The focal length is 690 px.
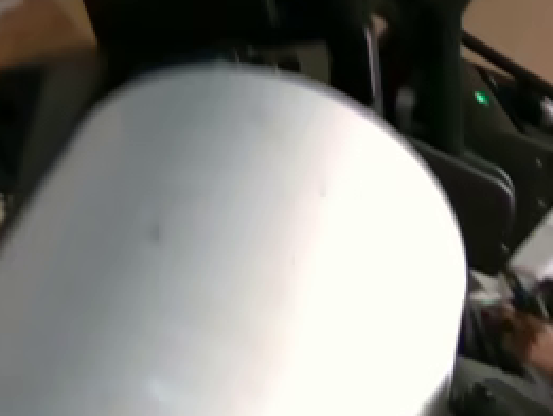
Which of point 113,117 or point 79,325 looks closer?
point 79,325

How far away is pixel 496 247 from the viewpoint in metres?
0.26

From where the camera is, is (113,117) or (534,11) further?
(534,11)

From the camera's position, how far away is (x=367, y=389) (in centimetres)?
8.5

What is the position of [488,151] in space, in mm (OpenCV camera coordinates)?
(74, -21, 262)

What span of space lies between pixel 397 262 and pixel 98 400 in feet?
0.14

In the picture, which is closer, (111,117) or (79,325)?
(79,325)

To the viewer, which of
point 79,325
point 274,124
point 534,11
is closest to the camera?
point 79,325

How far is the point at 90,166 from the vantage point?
9.3 centimetres

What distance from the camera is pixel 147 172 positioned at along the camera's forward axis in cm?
8.8

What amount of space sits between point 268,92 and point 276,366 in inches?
1.56

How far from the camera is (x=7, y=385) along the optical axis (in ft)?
0.23

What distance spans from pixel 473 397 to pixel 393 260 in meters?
0.02

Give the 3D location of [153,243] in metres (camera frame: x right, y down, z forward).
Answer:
(-0.015, 0.004, 0.080)

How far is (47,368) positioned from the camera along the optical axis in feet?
0.23

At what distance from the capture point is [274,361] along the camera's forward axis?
78mm

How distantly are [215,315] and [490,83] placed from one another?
0.774 ft

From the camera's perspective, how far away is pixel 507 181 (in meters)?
0.26

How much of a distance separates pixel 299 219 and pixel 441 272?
0.03 metres

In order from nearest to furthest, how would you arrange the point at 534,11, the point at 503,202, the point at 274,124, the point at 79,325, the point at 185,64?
the point at 79,325 < the point at 274,124 < the point at 185,64 < the point at 503,202 < the point at 534,11

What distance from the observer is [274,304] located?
8.1 cm

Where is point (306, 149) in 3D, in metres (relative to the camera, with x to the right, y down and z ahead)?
(0.004, -0.008, 0.094)

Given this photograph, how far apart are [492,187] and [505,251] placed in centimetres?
3.8
